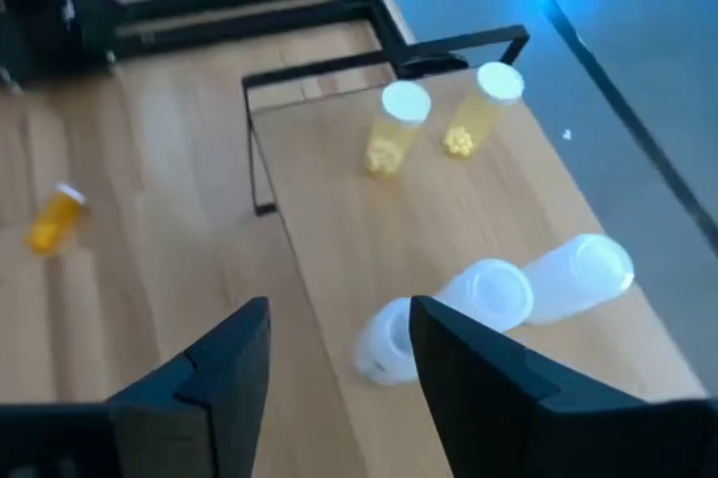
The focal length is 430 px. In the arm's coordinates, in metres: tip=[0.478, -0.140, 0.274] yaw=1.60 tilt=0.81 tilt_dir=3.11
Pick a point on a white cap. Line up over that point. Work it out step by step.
White cap: pixel (500, 79)
Where the gripper would land: (298, 406)
Error right in the image ≈ 0.102 m
Error up in the image ≈ 0.155 m
Image right, in the arm's axes = (cos(yaw), sin(yaw)) = (cos(1.60), sin(1.60)) = (-0.029, 1.000)
Image up, in the arm's axes = (-sin(yaw), cos(yaw)) = (-1.000, -0.029)
Move = error right * image right + error up * image up = 0.102 * (-0.029, 1.000) + 0.155 * (-1.000, -0.029) = (-0.158, 0.098) m
Goal = tip + move = (0.478, -0.140) + (-0.158, 0.098) = (0.320, -0.042) m
Length of the move = sqrt((-0.158)^2 + 0.098^2) = 0.186 m
Lined up before moving (within 0.02 m)? 0.186 >= 0.02, so no
